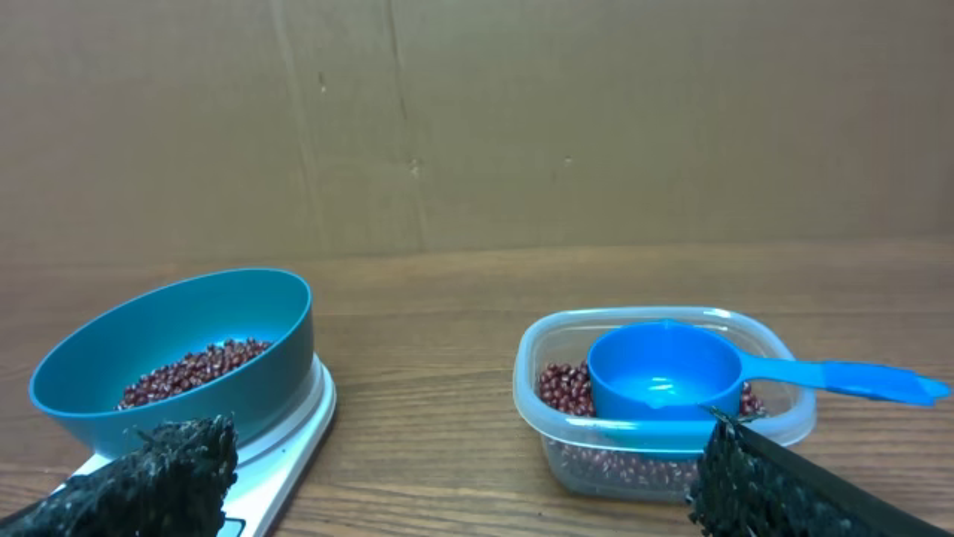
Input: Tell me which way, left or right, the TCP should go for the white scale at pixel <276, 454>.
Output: Left.
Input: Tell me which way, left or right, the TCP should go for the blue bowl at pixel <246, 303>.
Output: Left.
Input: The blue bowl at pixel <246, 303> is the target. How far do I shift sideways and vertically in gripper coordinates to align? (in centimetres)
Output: 18.6 centimetres left; 11.9 centimetres down.
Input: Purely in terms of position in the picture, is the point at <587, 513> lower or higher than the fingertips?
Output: Lower.
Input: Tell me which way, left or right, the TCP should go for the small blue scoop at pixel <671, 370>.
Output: Right.
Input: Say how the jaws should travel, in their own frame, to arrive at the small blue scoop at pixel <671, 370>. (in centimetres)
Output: 13.1 centimetres right; 12.5 centimetres down; 19.2 centimetres forward.
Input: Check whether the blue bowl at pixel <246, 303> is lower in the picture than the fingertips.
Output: No.
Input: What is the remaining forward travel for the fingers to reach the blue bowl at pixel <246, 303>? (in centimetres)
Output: 27.1 centimetres.
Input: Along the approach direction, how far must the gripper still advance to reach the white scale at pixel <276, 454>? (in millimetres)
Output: 163 millimetres.
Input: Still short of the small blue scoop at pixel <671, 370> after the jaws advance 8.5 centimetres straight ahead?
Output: Yes.
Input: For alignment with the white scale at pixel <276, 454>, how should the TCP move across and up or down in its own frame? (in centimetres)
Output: 13.0 centimetres left; 17.1 centimetres down.
